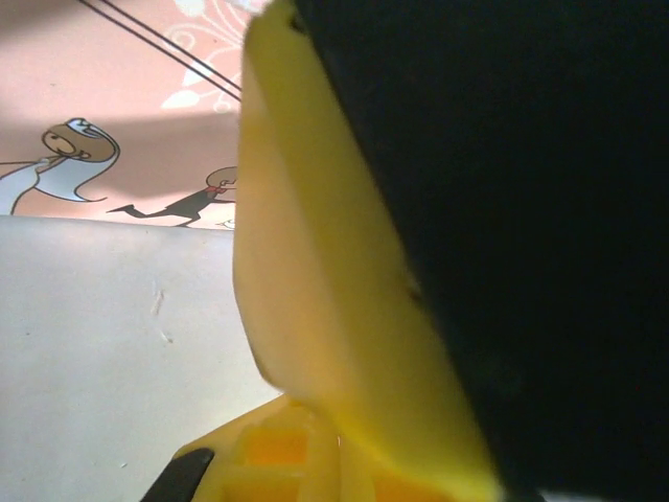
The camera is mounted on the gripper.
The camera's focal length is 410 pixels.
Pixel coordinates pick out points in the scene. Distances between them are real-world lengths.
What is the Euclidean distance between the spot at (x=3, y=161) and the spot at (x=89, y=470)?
2.3 inches.
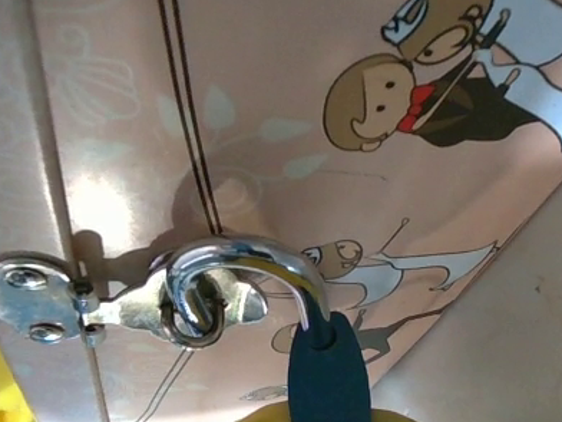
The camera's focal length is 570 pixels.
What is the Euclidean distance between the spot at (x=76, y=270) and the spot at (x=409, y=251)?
2.0 inches.
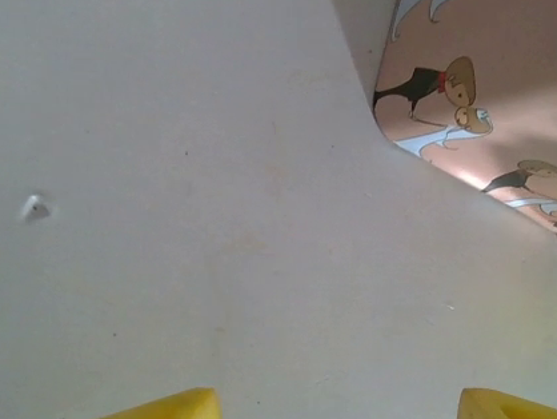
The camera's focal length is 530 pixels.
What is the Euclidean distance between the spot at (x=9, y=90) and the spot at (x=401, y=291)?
4.6 inches.
